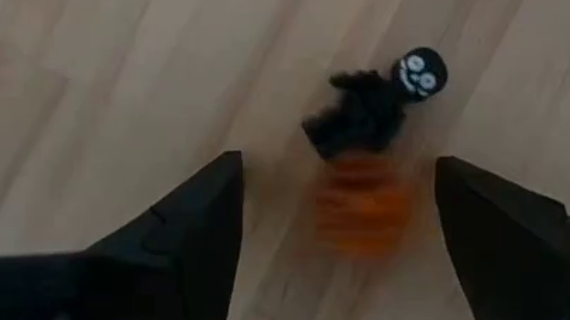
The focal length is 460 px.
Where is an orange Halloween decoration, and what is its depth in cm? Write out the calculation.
Position in the image: (364, 202)
Edge pixels: (363, 152), (363, 255)
Apparent span = 255 − 152 = 103 px
True span ≈ 2.5 cm
Distance from the camera = focal length × true span ÷ apparent span = 460 × 2.5 ÷ 103 = 11.2 cm
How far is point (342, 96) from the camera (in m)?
0.111
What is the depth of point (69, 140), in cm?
11.3
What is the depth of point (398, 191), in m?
0.112
